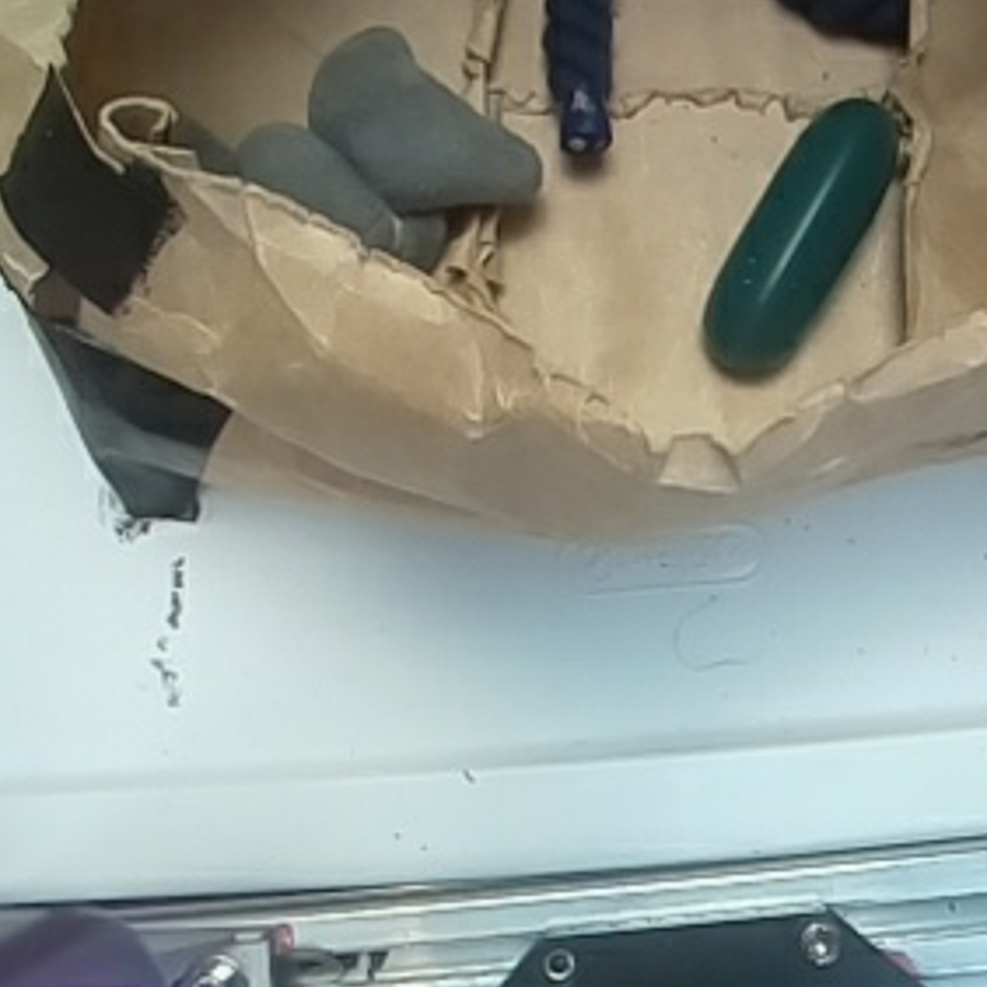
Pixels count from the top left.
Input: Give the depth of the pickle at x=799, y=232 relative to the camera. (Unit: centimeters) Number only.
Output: 27.0
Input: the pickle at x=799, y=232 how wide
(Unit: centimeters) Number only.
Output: 2.7
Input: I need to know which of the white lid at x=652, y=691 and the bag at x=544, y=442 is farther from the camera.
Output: white lid
